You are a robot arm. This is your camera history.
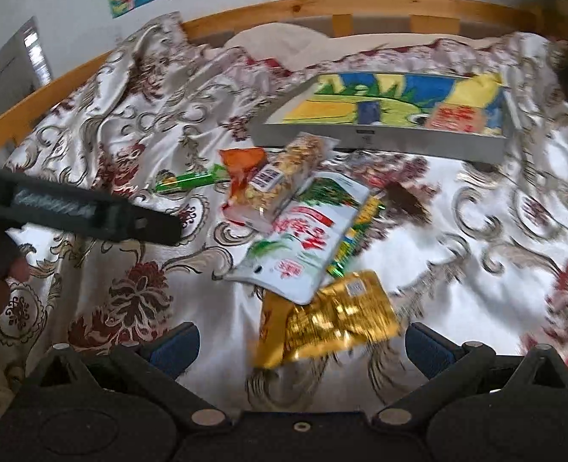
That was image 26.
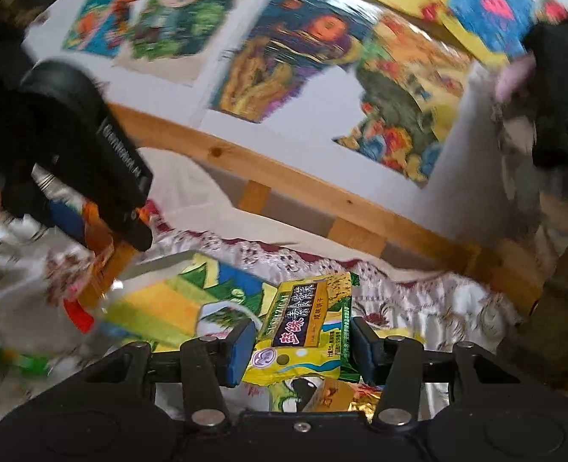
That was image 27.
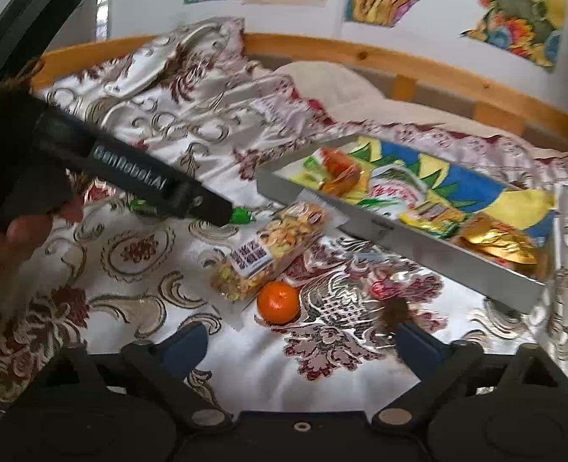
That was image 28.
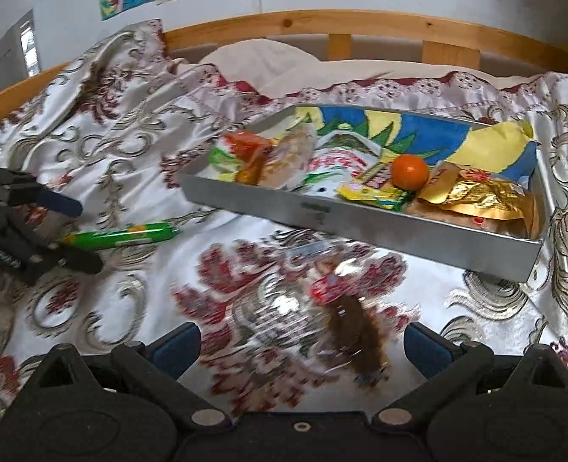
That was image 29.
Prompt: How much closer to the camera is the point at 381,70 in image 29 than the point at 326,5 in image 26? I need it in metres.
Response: 0.128

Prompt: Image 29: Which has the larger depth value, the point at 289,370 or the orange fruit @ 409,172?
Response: orange fruit @ 409,172

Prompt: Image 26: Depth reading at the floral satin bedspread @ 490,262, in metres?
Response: 0.227

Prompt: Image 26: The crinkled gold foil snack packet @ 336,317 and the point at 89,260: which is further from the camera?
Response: point at 89,260

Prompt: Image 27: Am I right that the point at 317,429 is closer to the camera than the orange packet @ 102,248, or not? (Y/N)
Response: Y

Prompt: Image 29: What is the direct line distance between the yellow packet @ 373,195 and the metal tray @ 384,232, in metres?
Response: 0.043

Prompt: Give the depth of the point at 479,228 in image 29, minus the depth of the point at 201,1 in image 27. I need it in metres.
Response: -0.428

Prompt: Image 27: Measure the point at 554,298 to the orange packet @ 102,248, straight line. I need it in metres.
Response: 0.433

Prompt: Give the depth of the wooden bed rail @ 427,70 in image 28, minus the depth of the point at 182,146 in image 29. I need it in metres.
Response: 0.092

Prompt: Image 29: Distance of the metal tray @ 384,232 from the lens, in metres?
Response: 0.221

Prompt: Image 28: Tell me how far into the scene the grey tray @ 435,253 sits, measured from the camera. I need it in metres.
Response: 0.266

